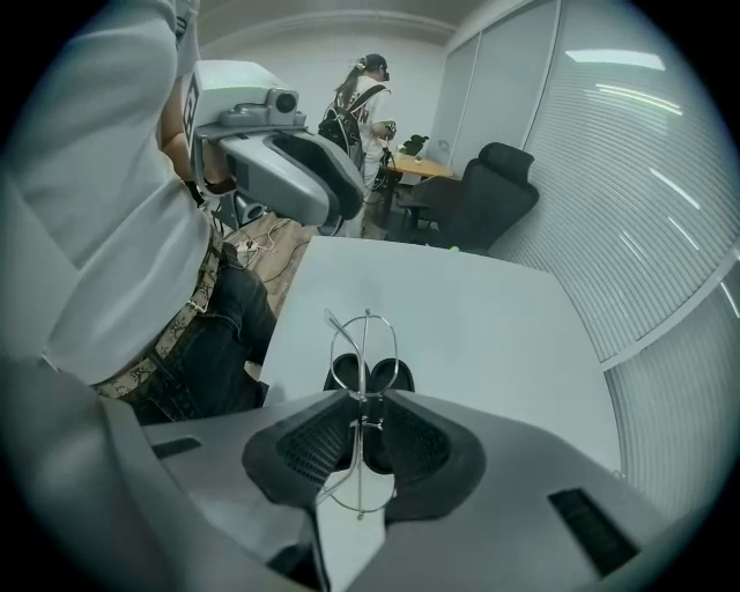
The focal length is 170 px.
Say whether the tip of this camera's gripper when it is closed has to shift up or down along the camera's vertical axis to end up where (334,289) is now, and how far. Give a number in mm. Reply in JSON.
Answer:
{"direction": "up", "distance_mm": 73}

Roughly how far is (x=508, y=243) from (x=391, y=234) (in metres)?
0.736

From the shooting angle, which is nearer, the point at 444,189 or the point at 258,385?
the point at 258,385

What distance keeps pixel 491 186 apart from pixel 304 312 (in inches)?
43.29

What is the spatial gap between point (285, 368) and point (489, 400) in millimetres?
382

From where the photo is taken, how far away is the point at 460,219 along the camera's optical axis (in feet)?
3.211

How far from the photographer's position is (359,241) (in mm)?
503

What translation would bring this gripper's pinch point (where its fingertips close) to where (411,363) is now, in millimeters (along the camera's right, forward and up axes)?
(82, 198, -67)

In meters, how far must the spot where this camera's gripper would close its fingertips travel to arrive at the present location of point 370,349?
0.213

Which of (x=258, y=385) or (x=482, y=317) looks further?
(x=482, y=317)

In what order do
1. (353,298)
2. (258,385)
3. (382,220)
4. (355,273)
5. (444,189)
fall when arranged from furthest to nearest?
(382,220), (444,189), (355,273), (353,298), (258,385)

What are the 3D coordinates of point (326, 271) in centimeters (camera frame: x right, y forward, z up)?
(-10.7, 42.0, 6.7)

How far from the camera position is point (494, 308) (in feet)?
1.316

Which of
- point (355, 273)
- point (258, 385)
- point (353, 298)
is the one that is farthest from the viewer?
point (355, 273)

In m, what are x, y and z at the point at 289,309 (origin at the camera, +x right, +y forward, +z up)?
(-0.168, 0.346, -0.023)

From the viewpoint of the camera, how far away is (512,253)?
0.828 m

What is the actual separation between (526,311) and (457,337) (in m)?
0.279

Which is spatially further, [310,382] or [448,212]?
[448,212]

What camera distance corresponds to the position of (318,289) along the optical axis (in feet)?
1.263

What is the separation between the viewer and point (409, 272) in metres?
0.444

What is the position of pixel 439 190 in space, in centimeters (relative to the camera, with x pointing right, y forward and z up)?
(46.7, 100.9, 72.2)

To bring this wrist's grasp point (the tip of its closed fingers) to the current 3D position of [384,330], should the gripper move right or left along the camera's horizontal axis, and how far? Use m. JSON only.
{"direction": "right", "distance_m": 0.036}

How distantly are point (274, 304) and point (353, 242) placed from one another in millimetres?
966

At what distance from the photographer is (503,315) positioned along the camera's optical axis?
0.390m

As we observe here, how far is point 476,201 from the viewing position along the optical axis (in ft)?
2.795

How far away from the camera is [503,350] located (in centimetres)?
32.9

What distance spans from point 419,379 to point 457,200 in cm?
114.7
